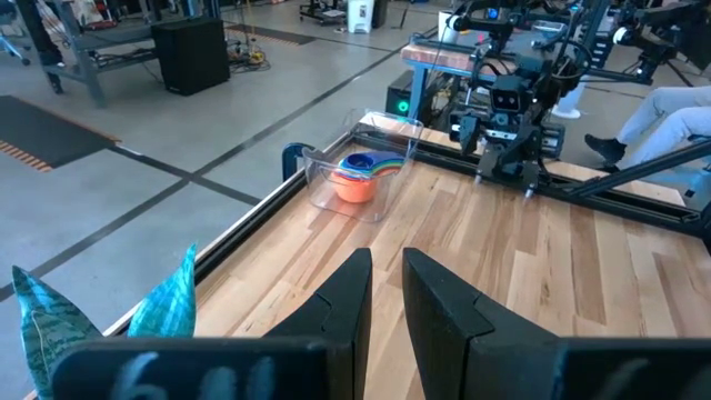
**camera to pixel [209, 128] distance pls
(A) 0.35 m
(B) 0.71 m
(C) 1.42 m
(D) 2.84 m**
D

**In terms of depth, which comes first from the camera: pixel [127, 203] or pixel [137, 115]?
(A) pixel [127, 203]
(B) pixel [137, 115]**
A

**Of pixel [199, 19] and pixel [268, 166], which has the smaller depth?
(A) pixel [199, 19]
(B) pixel [268, 166]**
B

**If you stretched a string from pixel [268, 166] straight to pixel [209, 128], how long would it be?
(A) 5.39 m
(B) 1.49 m
(C) 2.84 m
(D) 0.79 m**
D

**Need the farther of pixel [40, 129] and pixel [300, 40] from the camera.
(A) pixel [40, 129]
(B) pixel [300, 40]**
B

